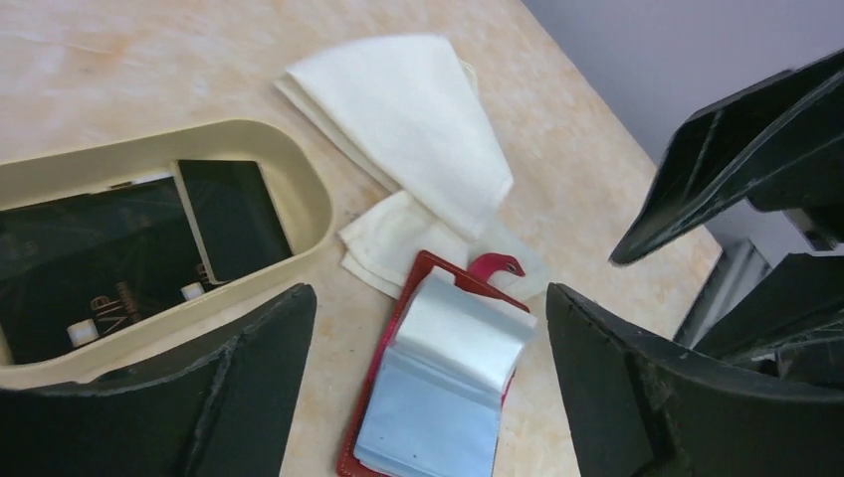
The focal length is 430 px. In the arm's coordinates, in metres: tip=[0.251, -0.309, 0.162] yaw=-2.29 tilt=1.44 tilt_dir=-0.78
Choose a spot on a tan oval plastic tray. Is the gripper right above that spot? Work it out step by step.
Tan oval plastic tray: at (39, 179)
Going straight down, the gripper lands at: (325, 384)
Error right in the image ≈ -0.166 m
Error up in the image ≈ 0.078 m
Image right, in the arm's axes = (cos(yaw), sin(yaw)) = (cos(-2.29), sin(-2.29)) = (-0.659, -0.752)
Image up, in the arm's axes = (-sin(yaw), cos(yaw)) = (0.752, -0.659)
Move = error right * image right + error up * image up = -0.166 * (-0.659, -0.752) + 0.078 * (0.752, -0.659) = (0.168, 0.073) m
Target = tip + move = (0.251, -0.309) + (0.168, 0.073) = (0.419, -0.236) m
Length of the move = sqrt(0.168^2 + 0.073^2) = 0.183 m
Lined up (within 0.02 m)? 0.183 >= 0.02, so no
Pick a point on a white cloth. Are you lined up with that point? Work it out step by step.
White cloth: at (382, 91)
Going straight down, the gripper lands at: (325, 384)
Error right in the image ≈ 0.010 m
Error up in the image ≈ 0.236 m
Image right, in the arm's axes = (cos(yaw), sin(yaw)) = (cos(-2.29), sin(-2.29)) = (-0.659, -0.752)
Image up, in the arm's axes = (-sin(yaw), cos(yaw)) = (0.752, -0.659)
Move = error right * image right + error up * image up = 0.010 * (-0.659, -0.752) + 0.236 * (0.752, -0.659) = (0.171, -0.163) m
Target = tip + move = (0.251, -0.309) + (0.171, -0.163) = (0.422, -0.472) m
Length of the move = sqrt(0.171^2 + (-0.163)^2) = 0.236 m
Lined up (within 0.02 m)? 0.236 >= 0.02, so no
